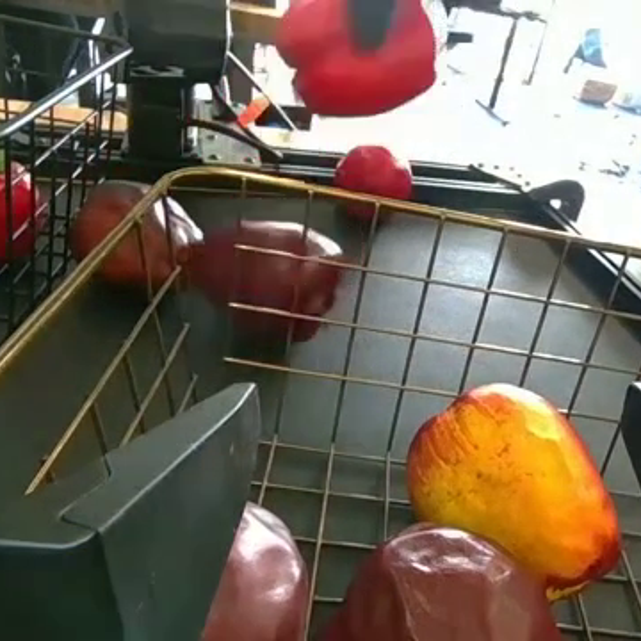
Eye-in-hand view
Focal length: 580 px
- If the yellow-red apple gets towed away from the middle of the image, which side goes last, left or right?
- left
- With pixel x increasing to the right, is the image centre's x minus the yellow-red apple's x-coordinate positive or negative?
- negative
